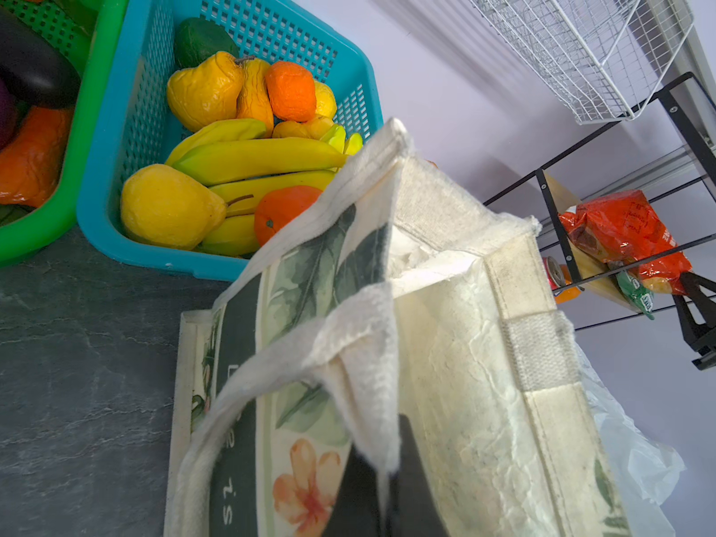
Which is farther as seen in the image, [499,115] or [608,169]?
[608,169]

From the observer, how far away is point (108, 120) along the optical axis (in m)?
0.21

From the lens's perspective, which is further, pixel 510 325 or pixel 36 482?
pixel 36 482

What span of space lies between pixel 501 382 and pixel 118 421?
0.910 ft

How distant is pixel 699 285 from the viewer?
36.6 cm

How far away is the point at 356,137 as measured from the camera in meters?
0.36

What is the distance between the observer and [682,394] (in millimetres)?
553

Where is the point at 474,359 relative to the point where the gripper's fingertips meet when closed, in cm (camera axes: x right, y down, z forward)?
(6.1, -0.2, 7.3)

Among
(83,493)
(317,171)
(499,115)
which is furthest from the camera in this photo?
(499,115)

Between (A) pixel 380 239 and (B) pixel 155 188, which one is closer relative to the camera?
(A) pixel 380 239

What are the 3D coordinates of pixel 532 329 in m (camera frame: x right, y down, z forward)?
(0.099, 0.032, 0.166)

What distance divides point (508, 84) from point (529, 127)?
11.4 cm

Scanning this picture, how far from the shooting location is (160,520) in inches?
9.26

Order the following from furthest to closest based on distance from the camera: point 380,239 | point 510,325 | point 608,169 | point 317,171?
point 608,169
point 317,171
point 510,325
point 380,239

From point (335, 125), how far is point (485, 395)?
308 millimetres

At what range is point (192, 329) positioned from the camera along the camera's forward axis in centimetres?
28.1

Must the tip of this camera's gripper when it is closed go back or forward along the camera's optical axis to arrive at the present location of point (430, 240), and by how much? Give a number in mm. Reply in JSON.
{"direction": "forward", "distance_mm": 41}

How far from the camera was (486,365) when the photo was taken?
0.17 meters

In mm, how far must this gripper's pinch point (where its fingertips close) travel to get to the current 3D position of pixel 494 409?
98

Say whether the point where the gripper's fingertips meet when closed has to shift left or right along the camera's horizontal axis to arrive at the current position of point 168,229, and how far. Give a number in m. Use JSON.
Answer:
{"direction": "left", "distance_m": 0.130}

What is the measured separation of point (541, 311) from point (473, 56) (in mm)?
430

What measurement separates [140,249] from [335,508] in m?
0.20

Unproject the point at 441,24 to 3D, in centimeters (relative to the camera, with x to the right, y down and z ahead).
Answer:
(11.6, -31.4, 40.5)

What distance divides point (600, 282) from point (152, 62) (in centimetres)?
63.7

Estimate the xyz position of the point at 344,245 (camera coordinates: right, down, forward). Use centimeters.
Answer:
(-0.4, -0.7, 10.0)

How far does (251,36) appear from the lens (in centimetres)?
39.0

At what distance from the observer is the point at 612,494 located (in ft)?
0.47
